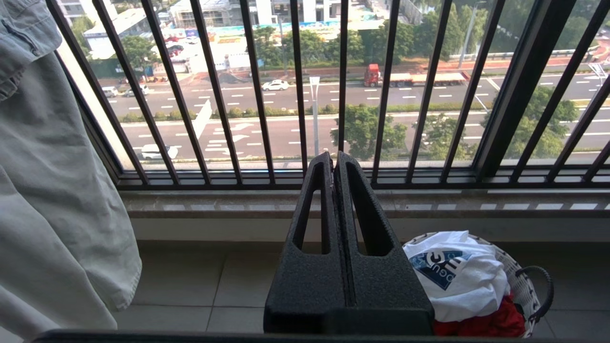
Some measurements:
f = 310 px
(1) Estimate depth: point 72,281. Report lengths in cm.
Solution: Approx. 54 cm
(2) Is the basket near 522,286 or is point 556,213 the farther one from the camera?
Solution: Point 556,213
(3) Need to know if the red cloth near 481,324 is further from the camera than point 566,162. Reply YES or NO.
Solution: NO
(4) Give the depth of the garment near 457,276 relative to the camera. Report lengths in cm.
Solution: Approx. 77 cm
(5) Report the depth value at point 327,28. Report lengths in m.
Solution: Approx. 0.83 m
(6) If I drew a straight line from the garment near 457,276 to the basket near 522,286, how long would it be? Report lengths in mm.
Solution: Approx. 235 mm
